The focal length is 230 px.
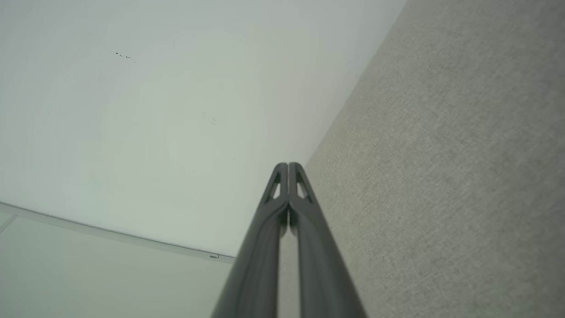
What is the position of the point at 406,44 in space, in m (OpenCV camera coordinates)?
(0.152, -0.140, 0.270)

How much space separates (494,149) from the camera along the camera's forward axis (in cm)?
14.3

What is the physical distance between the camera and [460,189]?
15.6 cm

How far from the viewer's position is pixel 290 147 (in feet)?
2.279

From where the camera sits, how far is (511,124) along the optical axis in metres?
0.138

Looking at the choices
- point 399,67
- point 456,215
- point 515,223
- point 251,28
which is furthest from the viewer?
point 251,28

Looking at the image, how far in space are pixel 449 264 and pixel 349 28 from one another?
1.715 ft

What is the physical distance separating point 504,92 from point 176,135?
711 mm

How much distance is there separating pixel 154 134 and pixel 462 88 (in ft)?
2.400

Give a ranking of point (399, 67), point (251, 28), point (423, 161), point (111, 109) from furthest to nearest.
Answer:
1. point (111, 109)
2. point (251, 28)
3. point (399, 67)
4. point (423, 161)

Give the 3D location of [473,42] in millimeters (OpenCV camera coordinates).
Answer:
(159, -97, 180)

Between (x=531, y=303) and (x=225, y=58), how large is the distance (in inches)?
24.23

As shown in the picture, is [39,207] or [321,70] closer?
[321,70]

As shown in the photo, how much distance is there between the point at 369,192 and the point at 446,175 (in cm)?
8.4

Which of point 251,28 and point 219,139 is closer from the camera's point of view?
point 251,28

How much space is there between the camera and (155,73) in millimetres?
581

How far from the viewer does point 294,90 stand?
59.6cm

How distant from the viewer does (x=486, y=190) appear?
141 mm

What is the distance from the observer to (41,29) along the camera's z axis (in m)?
0.527

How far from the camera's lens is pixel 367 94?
12.56 inches

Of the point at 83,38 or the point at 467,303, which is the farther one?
the point at 83,38

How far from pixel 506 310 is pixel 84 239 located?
1248 millimetres

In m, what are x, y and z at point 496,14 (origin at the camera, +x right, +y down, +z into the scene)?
(0.170, -0.116, 0.168)
